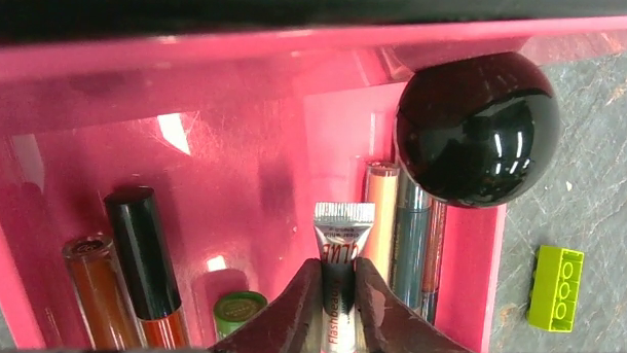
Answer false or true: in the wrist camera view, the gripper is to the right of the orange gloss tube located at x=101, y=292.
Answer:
true
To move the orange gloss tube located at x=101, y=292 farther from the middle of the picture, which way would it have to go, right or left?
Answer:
left
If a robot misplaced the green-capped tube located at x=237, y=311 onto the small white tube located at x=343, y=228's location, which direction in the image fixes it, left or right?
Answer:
left
